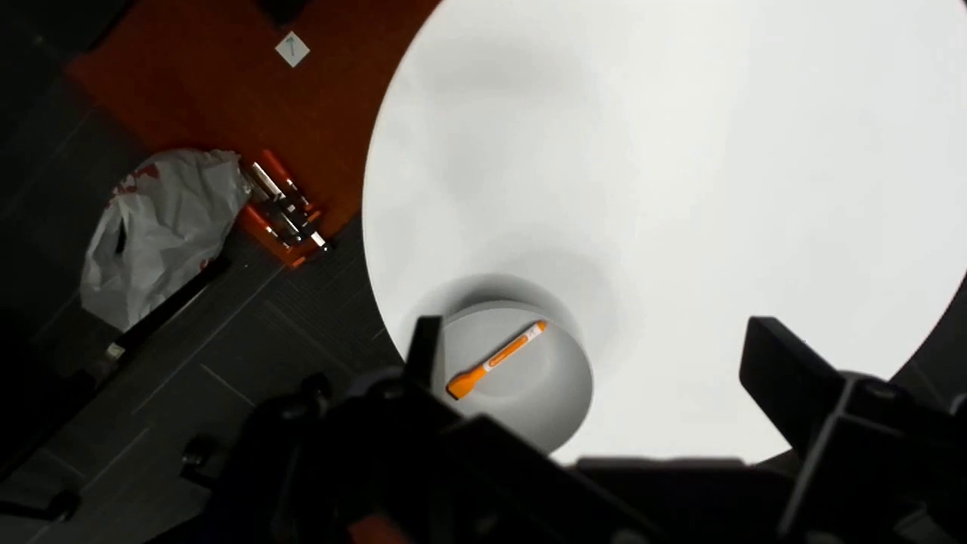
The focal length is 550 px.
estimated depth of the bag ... 100 cm
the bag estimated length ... 40 cm
